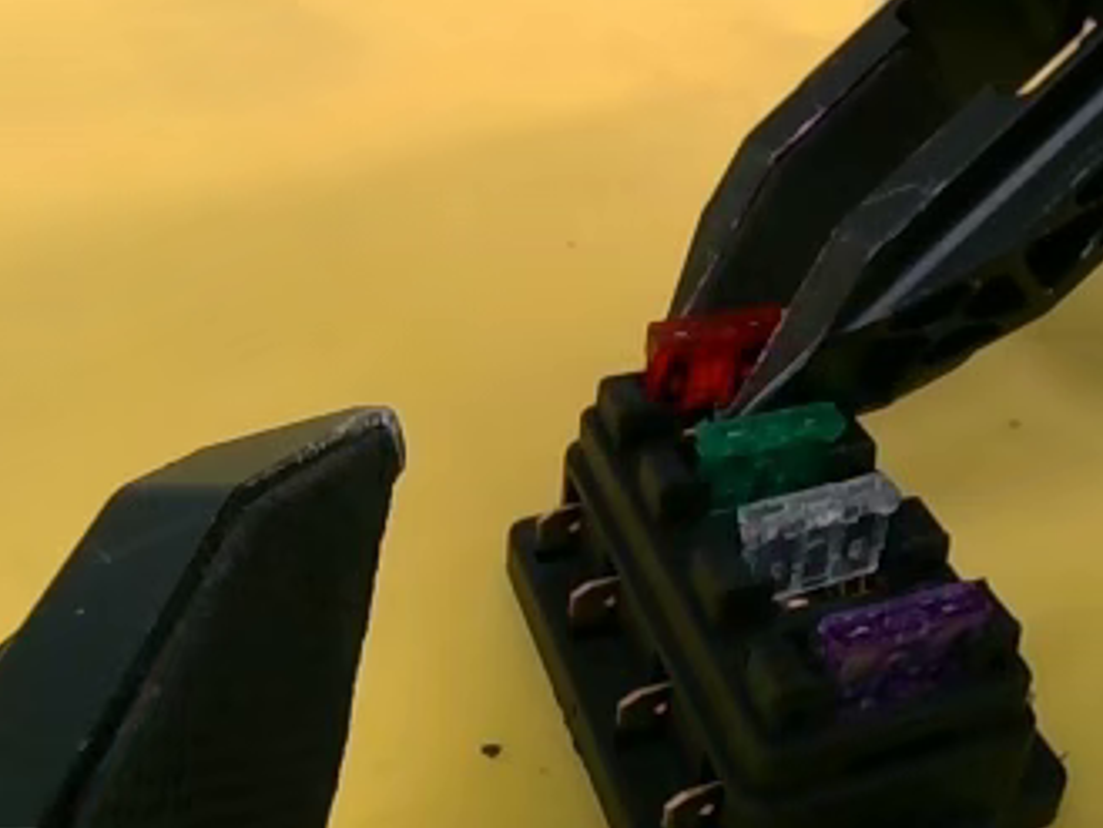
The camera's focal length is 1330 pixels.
Which way should the camera pan to push the purple fuse seen at (886, 652) further from the centre of the view, right or left?
1. right 2. left
Answer: 2
Of the two upright gridlines in a rule-of-thirds overlay, which one, left or right, is more distant from the purple fuse seen at (886, 652)?
1. right 2. left
Answer: 2
